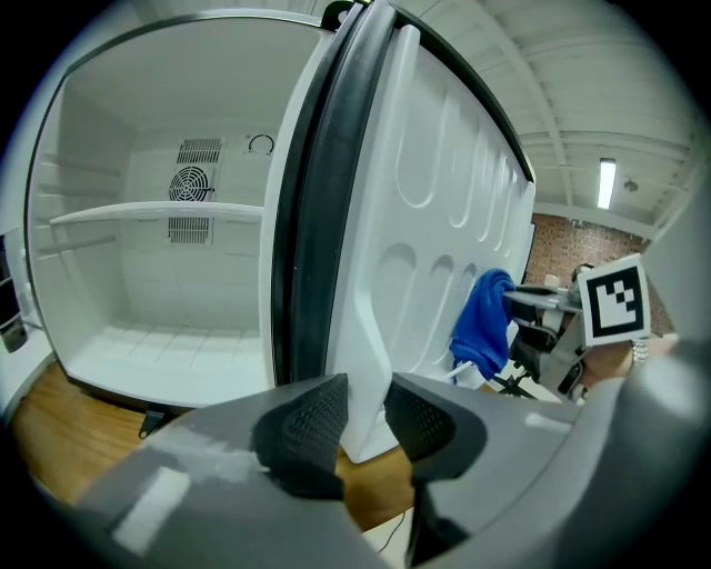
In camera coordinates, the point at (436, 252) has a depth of 14.3 centimetres.
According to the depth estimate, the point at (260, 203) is 25.7 centimetres from the camera.
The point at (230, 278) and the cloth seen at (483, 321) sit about 41.9 centimetres from each other.
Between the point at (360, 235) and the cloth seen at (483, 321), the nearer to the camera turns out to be the point at (360, 235).
